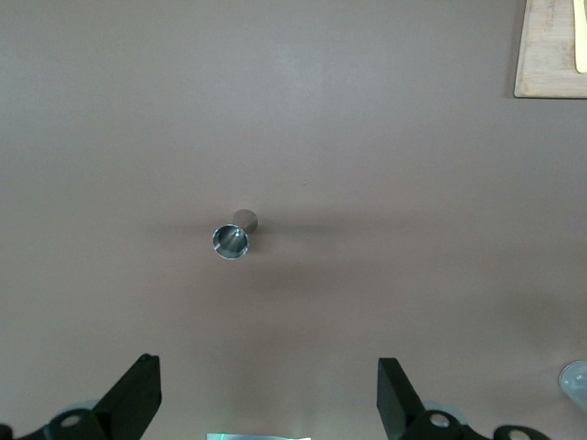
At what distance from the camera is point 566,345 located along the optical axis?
630 millimetres

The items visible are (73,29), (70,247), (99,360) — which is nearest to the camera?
(73,29)

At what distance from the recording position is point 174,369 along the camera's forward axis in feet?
2.173

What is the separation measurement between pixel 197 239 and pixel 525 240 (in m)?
0.531

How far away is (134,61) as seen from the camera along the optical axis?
539 millimetres

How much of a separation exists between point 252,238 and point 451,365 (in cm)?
41.7

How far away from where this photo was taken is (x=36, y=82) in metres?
0.550

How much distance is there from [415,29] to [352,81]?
11.0cm

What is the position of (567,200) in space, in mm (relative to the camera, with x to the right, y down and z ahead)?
(429, -31, 571)

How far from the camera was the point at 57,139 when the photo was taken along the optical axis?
0.569 m

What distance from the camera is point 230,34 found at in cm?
52.7

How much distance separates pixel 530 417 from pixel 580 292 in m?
0.254

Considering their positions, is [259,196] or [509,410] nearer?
[259,196]

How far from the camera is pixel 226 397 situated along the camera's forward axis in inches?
26.52

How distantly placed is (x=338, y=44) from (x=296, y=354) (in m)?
0.509

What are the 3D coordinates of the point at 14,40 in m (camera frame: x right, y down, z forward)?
(-0.405, -0.261, 0.537)

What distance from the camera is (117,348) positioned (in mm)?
655

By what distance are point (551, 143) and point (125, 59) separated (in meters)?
0.647

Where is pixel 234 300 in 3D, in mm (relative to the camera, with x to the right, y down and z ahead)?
(-100, 138, 627)

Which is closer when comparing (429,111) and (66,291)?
(429,111)

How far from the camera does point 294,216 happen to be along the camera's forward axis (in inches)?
23.18

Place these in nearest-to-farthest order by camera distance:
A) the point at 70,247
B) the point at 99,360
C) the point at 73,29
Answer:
the point at 73,29, the point at 70,247, the point at 99,360
